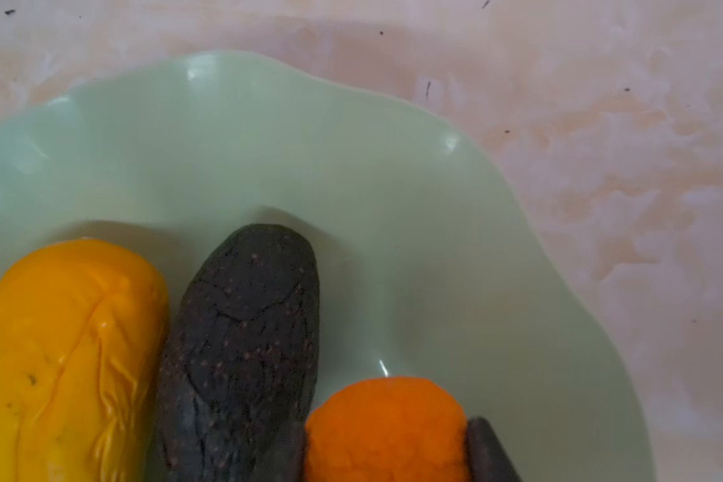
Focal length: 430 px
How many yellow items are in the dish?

Just one.

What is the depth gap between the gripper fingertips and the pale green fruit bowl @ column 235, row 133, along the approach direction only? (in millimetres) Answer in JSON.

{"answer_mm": 65}

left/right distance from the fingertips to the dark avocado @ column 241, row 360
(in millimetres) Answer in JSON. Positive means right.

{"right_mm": -37}

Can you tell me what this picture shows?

A pale green wavy-edged dish on a mottled pinkish-beige surface holds a wrinkled yellow item, a dark, cracked-looking oblong item and a rounded orange item, with the dark tips of a gripper around the orange one.

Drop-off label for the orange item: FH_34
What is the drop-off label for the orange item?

The drop-off label for the orange item is FH_34.

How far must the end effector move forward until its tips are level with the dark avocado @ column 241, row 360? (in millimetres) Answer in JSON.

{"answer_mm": 27}

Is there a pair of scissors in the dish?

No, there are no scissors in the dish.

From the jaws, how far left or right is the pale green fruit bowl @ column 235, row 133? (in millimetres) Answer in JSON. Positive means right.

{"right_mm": -42}

